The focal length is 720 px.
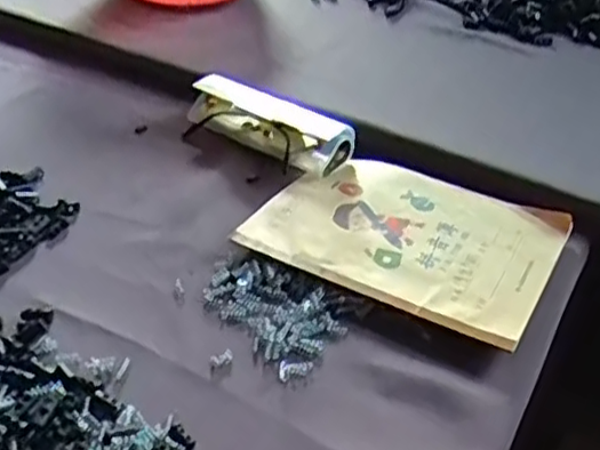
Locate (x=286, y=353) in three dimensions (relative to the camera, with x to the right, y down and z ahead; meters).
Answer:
(-0.008, 0.079, 0.446)

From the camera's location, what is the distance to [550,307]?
0.468m

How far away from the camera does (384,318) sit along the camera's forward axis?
1.533 feet

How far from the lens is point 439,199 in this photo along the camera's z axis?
1.822ft

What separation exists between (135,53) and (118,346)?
0.403 m

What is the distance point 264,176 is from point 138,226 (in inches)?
4.35

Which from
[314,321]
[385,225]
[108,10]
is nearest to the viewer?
[314,321]

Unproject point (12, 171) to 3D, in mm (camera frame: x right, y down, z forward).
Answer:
(-228, -42, 585)

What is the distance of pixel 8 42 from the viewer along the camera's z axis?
764 mm

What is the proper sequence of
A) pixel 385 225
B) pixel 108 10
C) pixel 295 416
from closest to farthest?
pixel 295 416, pixel 385 225, pixel 108 10

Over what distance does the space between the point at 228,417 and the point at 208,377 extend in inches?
1.27

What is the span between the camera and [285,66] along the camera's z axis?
71.9cm

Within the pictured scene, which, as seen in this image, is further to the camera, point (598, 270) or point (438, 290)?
point (598, 270)

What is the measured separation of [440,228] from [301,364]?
0.157m

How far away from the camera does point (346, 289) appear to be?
48.0cm

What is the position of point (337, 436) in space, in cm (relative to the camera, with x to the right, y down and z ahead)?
(2.1, 11.8, 40.0)

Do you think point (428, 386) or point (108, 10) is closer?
point (428, 386)

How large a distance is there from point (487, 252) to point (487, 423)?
0.442 ft

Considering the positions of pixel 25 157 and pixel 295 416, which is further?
pixel 25 157

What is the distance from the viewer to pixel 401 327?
46.2 centimetres

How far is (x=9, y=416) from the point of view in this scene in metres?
0.399

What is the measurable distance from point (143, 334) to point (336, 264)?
0.135 meters

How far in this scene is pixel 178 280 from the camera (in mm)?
498
